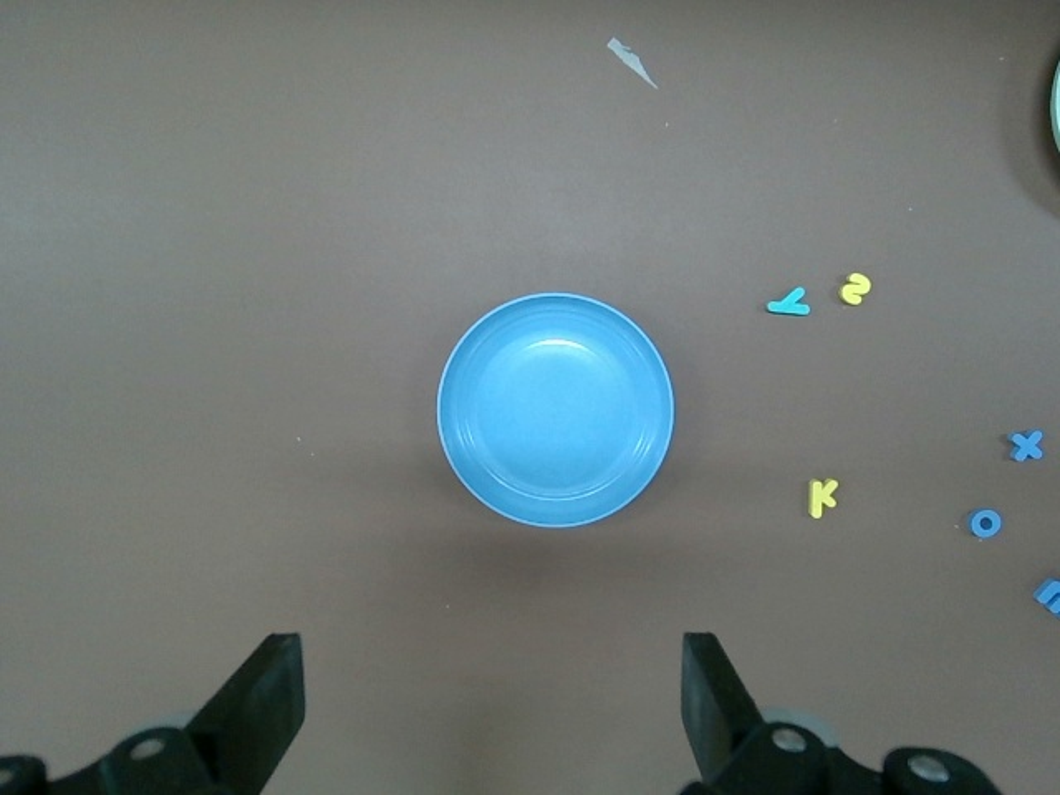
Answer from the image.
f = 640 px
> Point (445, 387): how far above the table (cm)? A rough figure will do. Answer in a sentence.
It's 2 cm up.
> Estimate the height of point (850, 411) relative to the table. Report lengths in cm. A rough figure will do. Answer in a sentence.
Its height is 0 cm.
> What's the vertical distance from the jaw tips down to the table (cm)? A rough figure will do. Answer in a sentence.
The drop is 40 cm.
